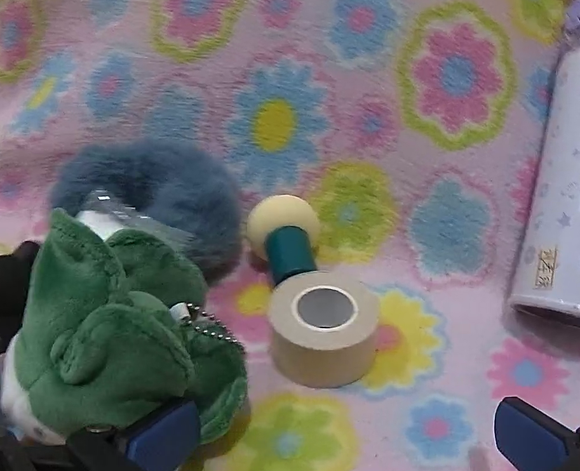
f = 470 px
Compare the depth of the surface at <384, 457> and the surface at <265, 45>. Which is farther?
The surface at <265, 45>.

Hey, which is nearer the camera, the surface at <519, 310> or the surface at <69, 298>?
The surface at <69, 298>.

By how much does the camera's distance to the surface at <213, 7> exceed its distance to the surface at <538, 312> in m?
0.058 m.

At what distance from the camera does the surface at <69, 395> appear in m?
0.104 m.

